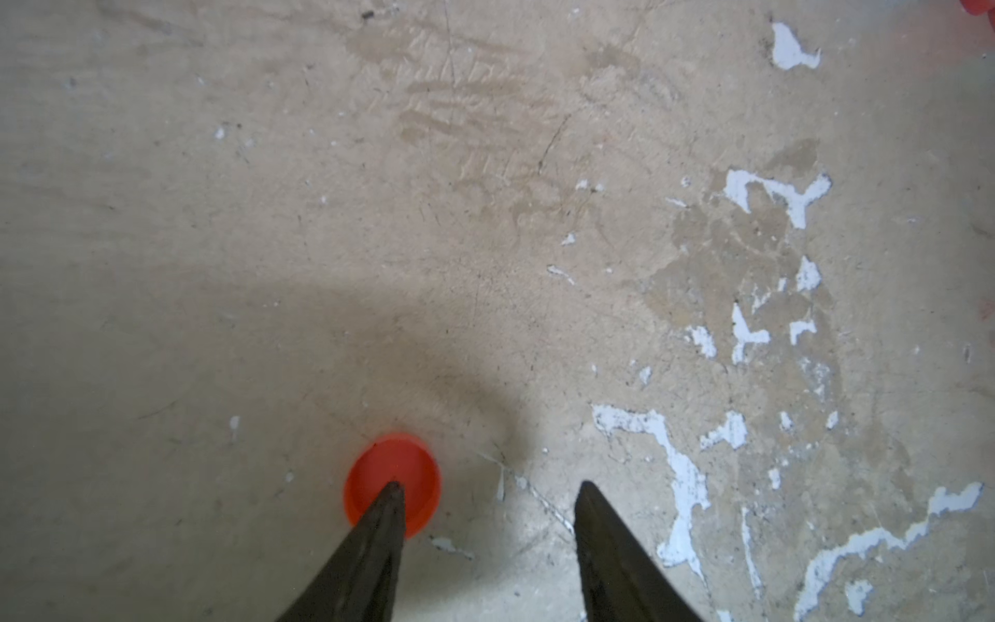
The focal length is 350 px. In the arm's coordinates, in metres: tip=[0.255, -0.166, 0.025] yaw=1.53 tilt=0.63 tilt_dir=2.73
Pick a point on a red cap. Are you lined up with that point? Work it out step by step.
Red cap: pixel (393, 461)
Where the gripper would land if it went straight down: (481, 481)
Offset right in the image ≈ -0.026 m
Offset up in the image ≈ 0.009 m
Image right, in the arm's axes = (cos(yaw), sin(yaw)) = (cos(1.53), sin(1.53)) = (0.041, 0.999)
Image up, in the arm's axes = (-sin(yaw), cos(yaw)) = (-0.999, 0.041)
Move = offset right × image right + offset up × image up = -0.026 × (0.041, 0.999) + 0.009 × (-0.999, 0.041) = (-0.010, -0.026) m
Target = tip + move = (0.255, -0.166) + (-0.010, -0.026) = (0.245, -0.192) m
Distance to move = √((-0.010)² + (-0.026)²) = 0.028 m
Lined up (within 0.02 m)? 0.028 ≥ 0.02, so no
